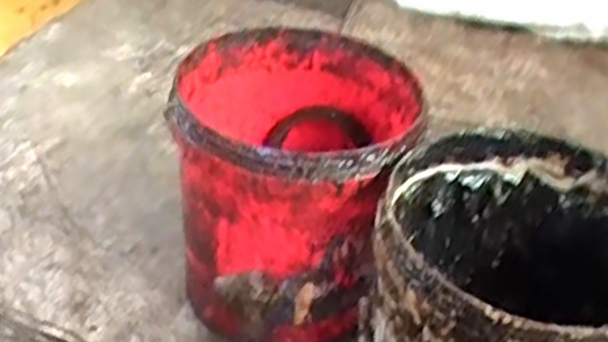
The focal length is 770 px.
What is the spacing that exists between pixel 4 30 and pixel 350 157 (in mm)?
1104

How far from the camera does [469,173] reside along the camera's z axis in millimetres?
941

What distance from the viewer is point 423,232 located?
0.968 meters

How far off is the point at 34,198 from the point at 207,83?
1.250 feet

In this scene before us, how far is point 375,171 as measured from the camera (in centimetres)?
85.1

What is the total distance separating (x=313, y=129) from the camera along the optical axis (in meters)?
1.141

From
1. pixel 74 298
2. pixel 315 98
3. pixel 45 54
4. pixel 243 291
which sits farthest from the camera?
pixel 45 54

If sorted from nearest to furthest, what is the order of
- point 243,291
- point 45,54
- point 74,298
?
point 243,291 → point 74,298 → point 45,54

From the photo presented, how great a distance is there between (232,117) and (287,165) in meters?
0.290

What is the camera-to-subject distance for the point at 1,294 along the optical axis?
1.035 m

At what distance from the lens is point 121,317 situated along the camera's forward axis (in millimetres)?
1022

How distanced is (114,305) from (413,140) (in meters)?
0.463

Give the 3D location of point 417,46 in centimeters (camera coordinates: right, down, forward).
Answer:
(27.5, -30.2, 187.7)

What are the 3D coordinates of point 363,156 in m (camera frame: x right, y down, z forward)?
(0.065, -0.016, 0.838)

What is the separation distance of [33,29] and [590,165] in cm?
119.1

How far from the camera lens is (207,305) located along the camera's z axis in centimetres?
101.9

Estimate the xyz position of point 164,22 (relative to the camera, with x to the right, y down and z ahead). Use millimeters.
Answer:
(-313, -332, 1725)

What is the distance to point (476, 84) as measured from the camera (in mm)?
1720

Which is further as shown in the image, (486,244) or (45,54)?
(45,54)

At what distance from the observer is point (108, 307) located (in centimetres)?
103.1

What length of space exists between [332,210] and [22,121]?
29.87 inches

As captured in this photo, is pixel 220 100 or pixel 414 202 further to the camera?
pixel 220 100

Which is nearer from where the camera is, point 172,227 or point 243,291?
point 243,291
